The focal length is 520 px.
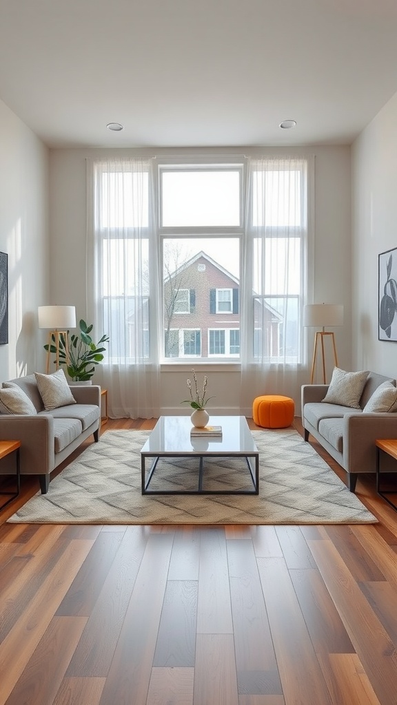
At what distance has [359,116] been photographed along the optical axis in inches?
223

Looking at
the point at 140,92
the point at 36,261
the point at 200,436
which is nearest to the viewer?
the point at 200,436

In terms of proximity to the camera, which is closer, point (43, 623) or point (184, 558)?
point (43, 623)

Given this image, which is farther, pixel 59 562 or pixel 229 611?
pixel 59 562

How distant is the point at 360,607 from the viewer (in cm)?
221

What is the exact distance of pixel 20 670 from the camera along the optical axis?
1.80 meters

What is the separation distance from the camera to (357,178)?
6.41m

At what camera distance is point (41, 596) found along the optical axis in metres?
2.32

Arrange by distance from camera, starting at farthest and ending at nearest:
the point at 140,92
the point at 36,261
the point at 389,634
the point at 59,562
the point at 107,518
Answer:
1. the point at 36,261
2. the point at 140,92
3. the point at 107,518
4. the point at 59,562
5. the point at 389,634

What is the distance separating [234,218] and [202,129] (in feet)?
4.05

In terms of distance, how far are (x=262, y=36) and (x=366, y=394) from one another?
317cm

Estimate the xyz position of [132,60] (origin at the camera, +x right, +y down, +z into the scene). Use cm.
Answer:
(-55, -245, 440)

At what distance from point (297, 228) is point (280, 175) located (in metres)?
0.70

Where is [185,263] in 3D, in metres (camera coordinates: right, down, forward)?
(-0.17, -1.18, 6.93)

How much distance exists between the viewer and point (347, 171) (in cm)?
666

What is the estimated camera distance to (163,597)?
2.31 metres

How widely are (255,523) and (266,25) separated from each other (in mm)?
3526

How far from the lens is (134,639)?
1.99m

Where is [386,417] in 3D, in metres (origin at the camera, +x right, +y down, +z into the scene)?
(1.33, 0.46, 3.71)

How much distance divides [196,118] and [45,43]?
2.00 meters

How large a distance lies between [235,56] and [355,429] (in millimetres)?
3160

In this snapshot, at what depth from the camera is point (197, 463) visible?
4.56 metres

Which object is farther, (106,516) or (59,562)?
(106,516)
